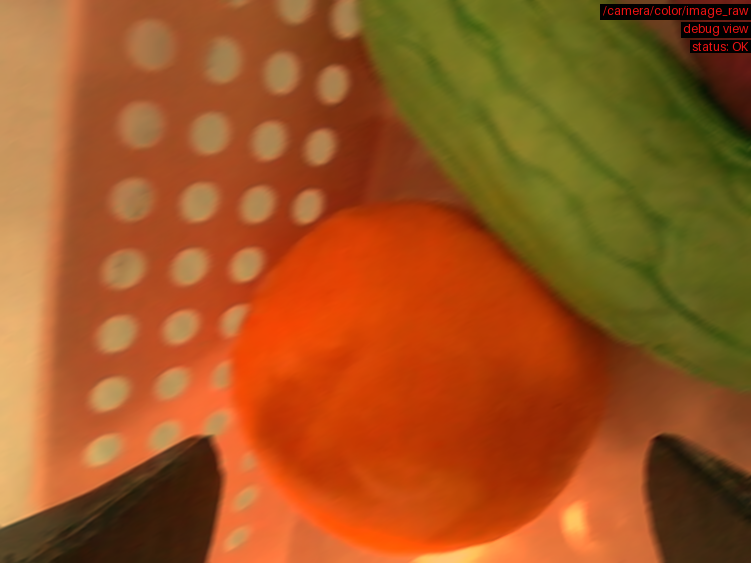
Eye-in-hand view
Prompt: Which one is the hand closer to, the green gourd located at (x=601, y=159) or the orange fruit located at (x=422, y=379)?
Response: The orange fruit.

